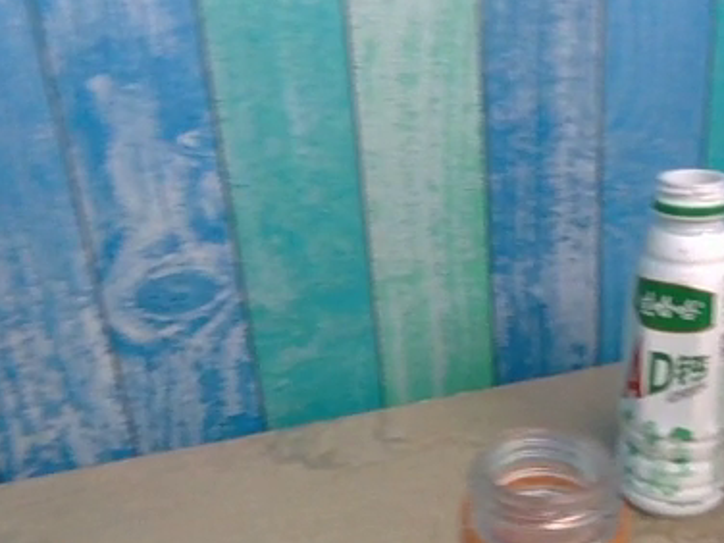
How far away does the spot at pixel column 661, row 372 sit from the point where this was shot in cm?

39.3cm.

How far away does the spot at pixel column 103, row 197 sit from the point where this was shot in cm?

51.9cm.

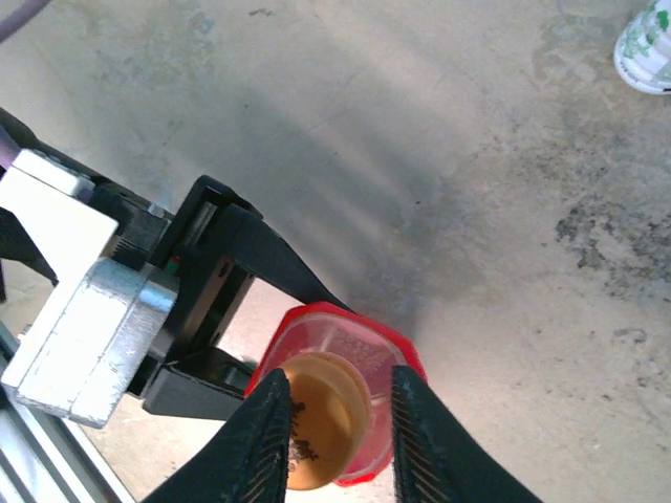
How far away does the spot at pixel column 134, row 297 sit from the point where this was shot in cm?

10.9cm.

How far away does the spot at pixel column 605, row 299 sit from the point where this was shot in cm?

29.7cm.

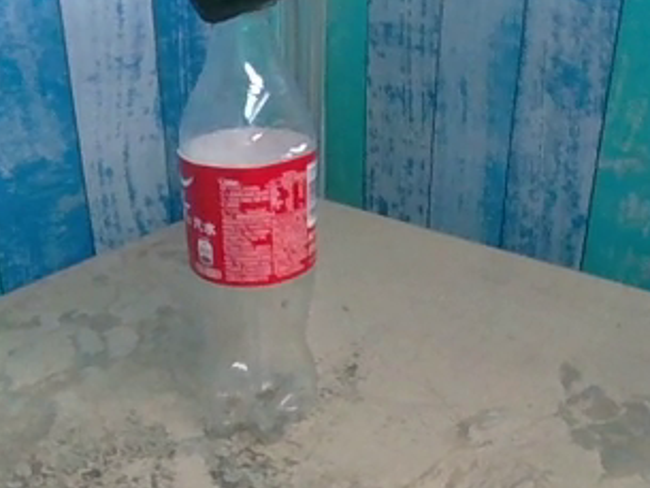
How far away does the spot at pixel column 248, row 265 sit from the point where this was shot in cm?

42.3cm.

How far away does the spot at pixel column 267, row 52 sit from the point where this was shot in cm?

41.1cm.

